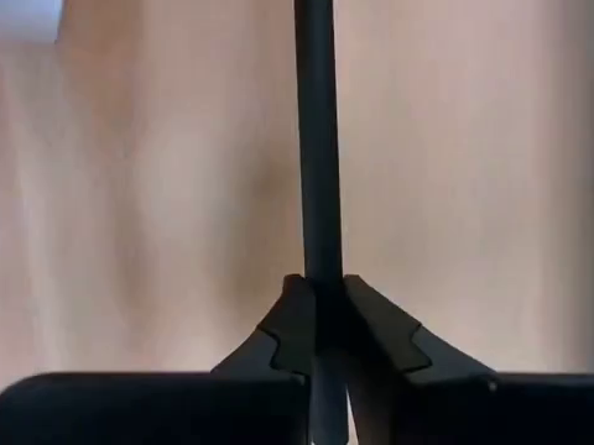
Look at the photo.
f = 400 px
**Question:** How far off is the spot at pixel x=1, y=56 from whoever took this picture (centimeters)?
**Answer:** 12.3 centimeters

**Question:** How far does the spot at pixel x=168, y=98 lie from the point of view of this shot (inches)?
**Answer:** 5.1 inches

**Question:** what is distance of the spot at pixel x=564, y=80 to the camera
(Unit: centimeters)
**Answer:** 14.4 centimeters

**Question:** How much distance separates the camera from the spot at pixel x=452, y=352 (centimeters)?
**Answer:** 6.4 centimeters

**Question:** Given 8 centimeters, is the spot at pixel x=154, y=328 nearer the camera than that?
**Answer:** no

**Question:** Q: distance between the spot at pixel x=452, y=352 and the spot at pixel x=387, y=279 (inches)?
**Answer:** 3.2 inches

